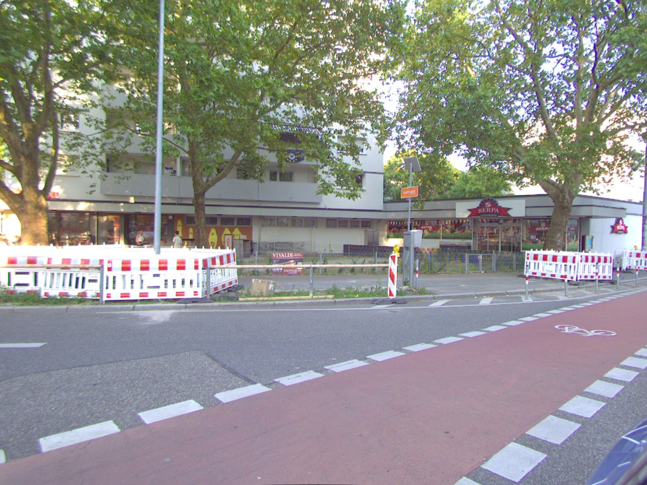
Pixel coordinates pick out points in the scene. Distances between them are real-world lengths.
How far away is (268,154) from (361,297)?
2108 centimetres

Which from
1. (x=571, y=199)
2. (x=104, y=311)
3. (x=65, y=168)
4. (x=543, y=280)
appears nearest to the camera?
(x=104, y=311)

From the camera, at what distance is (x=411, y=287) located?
38.2ft

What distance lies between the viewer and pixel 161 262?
9.12 m

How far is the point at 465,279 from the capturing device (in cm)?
1485

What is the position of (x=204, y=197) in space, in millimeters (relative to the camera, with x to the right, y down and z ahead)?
(-6823, -2506, 22830)

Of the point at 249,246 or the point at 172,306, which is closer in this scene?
the point at 172,306

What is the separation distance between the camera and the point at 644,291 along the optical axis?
12.9 m

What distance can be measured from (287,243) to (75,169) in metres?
14.8

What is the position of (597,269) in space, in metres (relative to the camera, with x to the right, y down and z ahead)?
(10.57, 1.00, 15.82)

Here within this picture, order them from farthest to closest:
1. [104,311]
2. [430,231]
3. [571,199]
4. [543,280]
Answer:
[430,231], [571,199], [543,280], [104,311]

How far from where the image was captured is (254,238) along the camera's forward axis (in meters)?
29.3

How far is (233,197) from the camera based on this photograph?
28.7 meters

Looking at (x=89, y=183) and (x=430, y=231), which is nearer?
(x=89, y=183)

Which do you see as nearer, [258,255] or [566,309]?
[566,309]

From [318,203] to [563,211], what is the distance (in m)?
16.0

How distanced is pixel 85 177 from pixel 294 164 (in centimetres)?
1431

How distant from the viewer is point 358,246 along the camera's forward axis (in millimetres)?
27725

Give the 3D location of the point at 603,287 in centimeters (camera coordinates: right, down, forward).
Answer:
(943, 148, 1384)

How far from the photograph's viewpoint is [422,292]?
11.1 m

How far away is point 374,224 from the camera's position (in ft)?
106

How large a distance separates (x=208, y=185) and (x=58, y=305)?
14.9 meters

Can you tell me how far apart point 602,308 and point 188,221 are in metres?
24.7
